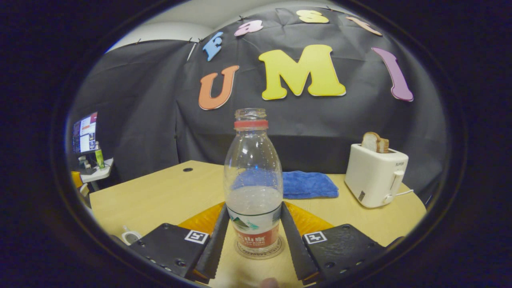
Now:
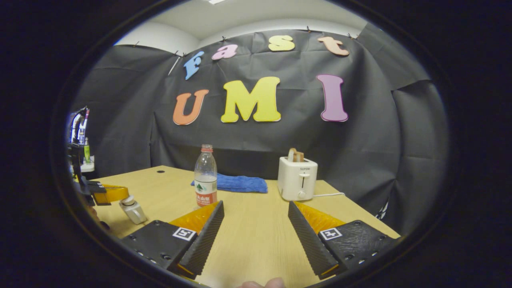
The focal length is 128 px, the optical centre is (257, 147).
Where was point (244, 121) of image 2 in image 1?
[296, 96]
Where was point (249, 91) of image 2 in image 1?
[296, 60]
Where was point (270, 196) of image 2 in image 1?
[344, 202]
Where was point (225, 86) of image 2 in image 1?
[260, 58]
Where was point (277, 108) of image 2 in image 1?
[338, 79]
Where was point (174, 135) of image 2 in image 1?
[202, 123]
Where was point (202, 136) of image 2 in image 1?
hidden
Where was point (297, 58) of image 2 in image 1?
[337, 30]
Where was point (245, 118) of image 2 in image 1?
[297, 92]
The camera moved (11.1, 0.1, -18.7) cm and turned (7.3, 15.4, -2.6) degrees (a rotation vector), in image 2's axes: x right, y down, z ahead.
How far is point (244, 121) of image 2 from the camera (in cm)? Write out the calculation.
Match in image 1: (296, 96)
Lens distortion: too large to triangulate
Depth ~ 70.9 cm
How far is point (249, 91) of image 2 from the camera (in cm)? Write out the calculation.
Match in image 1: (296, 60)
Lens distortion: too large to triangulate
Depth ~ 71.5 cm
